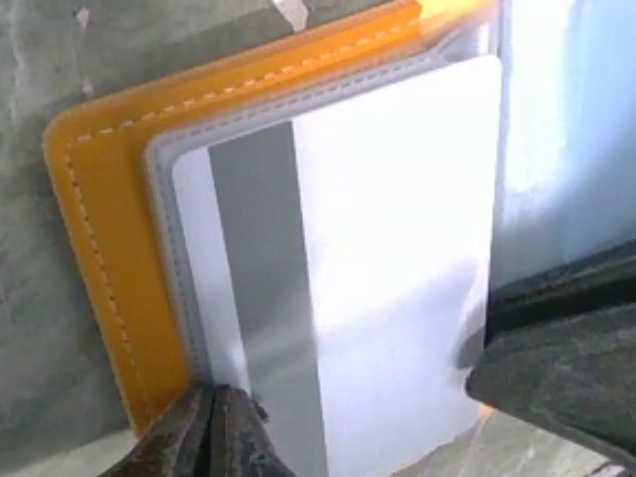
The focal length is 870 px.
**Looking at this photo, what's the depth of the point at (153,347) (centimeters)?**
around 13.5 centimeters

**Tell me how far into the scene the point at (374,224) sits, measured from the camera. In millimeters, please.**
around 142 millimeters

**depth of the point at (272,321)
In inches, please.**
around 5.6 inches

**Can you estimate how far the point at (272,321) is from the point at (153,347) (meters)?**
around 0.020 meters

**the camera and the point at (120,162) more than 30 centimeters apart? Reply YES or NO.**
NO

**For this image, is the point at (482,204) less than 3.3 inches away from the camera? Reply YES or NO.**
NO

